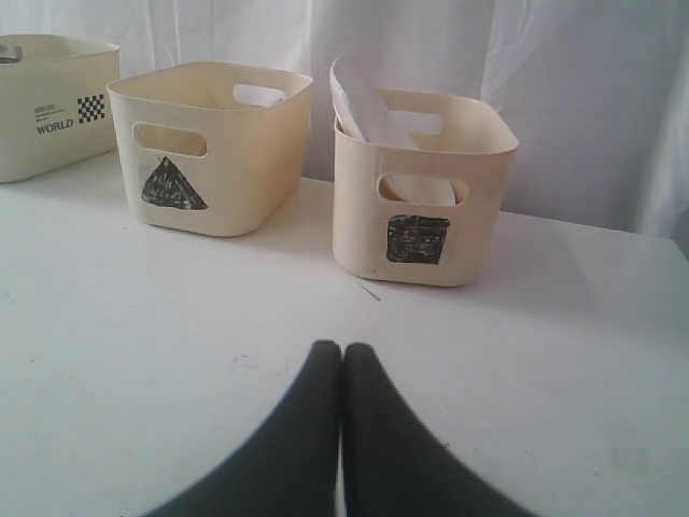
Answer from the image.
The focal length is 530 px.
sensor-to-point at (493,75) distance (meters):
0.728
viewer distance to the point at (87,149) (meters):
0.727
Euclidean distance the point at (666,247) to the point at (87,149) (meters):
0.757
